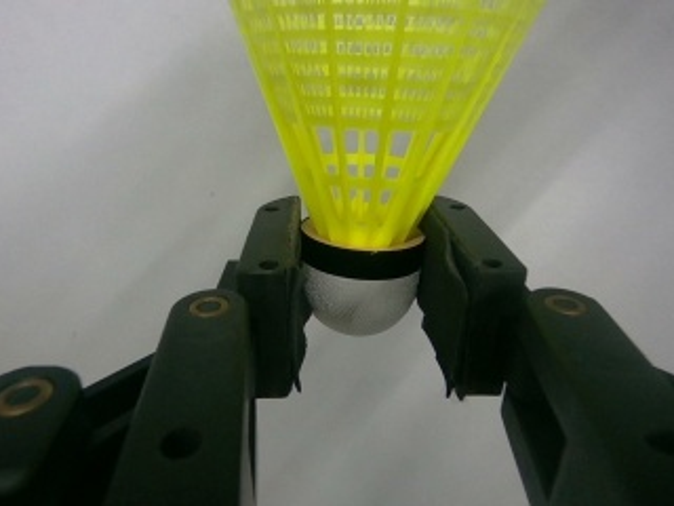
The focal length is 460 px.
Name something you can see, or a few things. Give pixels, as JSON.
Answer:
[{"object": "yellow shuttlecock", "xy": [378, 159]}]

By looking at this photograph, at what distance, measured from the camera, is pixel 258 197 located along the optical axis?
154 mm

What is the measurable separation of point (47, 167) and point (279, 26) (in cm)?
11.8

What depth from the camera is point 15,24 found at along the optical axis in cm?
15.2

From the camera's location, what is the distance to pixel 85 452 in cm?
6.0

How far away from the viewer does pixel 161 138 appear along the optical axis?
0.153 metres

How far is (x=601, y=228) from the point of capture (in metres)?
0.161

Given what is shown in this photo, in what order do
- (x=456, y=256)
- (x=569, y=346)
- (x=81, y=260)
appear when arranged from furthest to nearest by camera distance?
(x=81, y=260) → (x=456, y=256) → (x=569, y=346)

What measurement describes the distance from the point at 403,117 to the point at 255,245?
3.7cm

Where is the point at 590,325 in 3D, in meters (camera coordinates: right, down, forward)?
(0.039, 0.011, 0.071)

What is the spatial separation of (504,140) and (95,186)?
0.464 feet

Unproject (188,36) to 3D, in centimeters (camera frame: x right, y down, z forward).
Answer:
(-5.2, -7.5, 15.6)

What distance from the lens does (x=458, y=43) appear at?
2.83 inches

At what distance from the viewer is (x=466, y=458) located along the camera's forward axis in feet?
0.503

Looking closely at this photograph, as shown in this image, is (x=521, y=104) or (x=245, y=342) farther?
(x=521, y=104)

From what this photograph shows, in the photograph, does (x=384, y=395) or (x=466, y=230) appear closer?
(x=466, y=230)

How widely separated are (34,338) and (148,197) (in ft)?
0.194

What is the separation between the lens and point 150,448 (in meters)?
0.050
